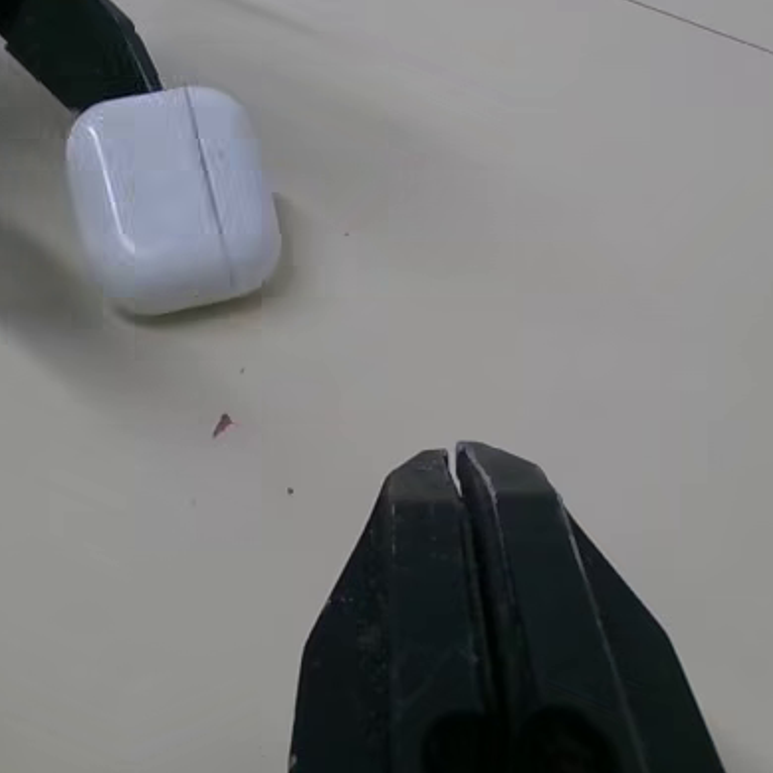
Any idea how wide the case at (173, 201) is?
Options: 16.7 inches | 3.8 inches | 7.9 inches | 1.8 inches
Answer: 1.8 inches
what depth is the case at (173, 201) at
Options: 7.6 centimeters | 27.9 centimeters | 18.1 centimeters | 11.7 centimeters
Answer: 18.1 centimeters
